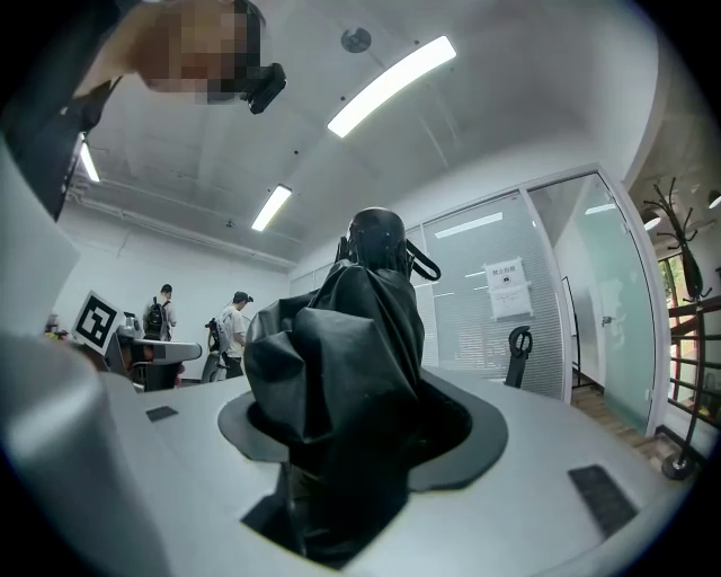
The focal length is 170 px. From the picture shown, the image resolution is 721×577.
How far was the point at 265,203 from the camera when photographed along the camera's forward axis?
6.780 ft

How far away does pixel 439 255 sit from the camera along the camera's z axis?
1.648 metres

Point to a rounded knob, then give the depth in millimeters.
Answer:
(377, 236), 115 millimeters

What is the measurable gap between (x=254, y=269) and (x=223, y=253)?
79.8cm

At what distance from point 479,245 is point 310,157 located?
2586 mm

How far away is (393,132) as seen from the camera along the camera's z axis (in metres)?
1.813

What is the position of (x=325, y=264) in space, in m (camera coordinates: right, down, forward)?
(-0.679, -0.382, 3.072)

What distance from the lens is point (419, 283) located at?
174.5 cm

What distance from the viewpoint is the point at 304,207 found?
3.257 m

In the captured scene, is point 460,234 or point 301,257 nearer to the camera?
point 460,234

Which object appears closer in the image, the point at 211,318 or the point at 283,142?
the point at 283,142

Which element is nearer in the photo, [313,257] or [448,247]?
[448,247]

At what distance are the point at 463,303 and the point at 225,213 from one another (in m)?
4.656

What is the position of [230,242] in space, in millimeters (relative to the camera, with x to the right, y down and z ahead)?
(-2673, -859, 2916)

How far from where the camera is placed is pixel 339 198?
3.055 meters

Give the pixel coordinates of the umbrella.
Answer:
[349, 338]

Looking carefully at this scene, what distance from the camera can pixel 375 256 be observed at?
0.365 ft

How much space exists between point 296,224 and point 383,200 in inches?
92.13

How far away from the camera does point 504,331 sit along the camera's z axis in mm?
1125
